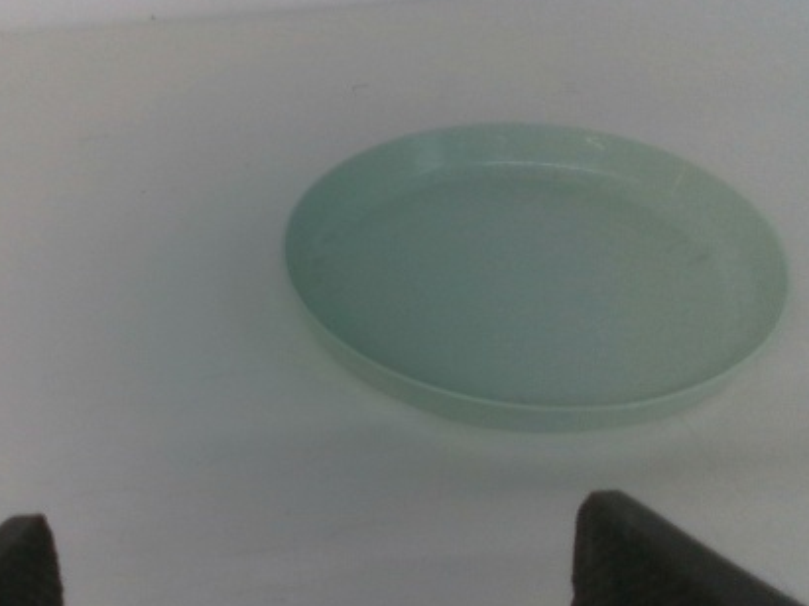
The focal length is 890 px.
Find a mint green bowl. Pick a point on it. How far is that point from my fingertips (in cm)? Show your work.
Where the fingertips would meet: pixel (322, 572), depth ≈ 11.9 cm
Mint green bowl: pixel (540, 274), depth ≈ 36.0 cm
Forward = object depth - fingertip depth = 36.0 - 11.9 = 24.1 cm
Right of the fingertips ≈ 9.6 cm
Down from the fingertips ≈ -5.8 cm
Straight-line distance = √(forward² + right² + down²) = √(24.1² + 9.6² + (-5.8)²) = 26.6 cm
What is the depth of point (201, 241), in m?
0.40
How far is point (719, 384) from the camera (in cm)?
30.2
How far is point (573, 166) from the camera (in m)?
0.41
